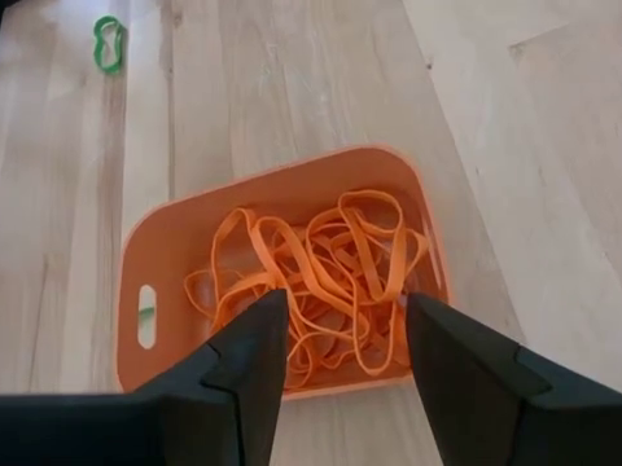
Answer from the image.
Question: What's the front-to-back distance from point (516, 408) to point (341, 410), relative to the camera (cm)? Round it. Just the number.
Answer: 15

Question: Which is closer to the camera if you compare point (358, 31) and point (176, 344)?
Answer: point (176, 344)

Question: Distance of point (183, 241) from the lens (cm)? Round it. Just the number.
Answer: 24

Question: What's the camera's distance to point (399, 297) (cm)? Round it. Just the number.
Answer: 18

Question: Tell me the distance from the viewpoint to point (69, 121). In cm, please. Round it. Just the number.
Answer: 37

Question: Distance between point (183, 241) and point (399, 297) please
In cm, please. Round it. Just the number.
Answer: 12

